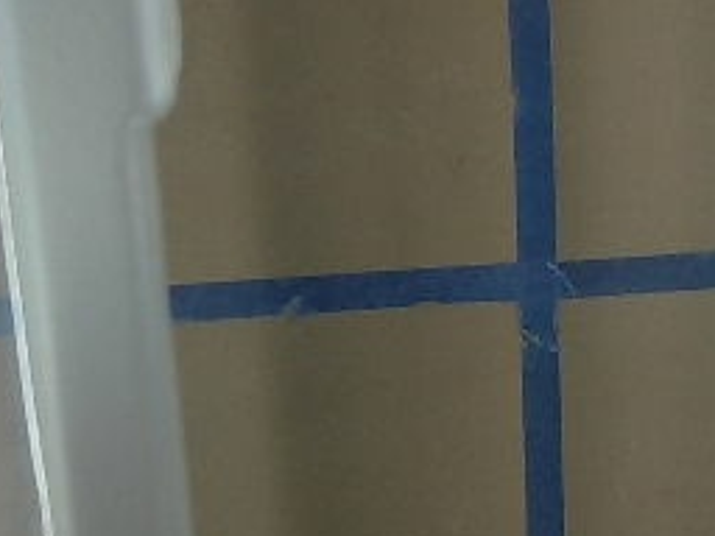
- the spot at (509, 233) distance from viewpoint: 32.5 cm
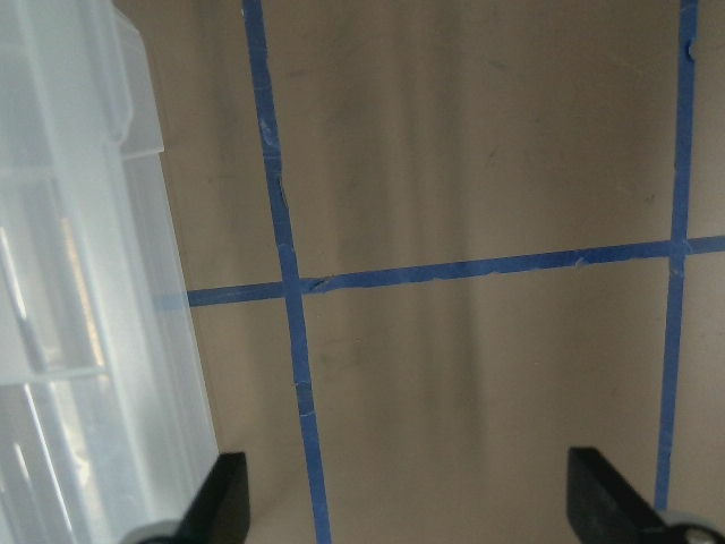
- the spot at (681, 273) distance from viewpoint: 32.8 cm
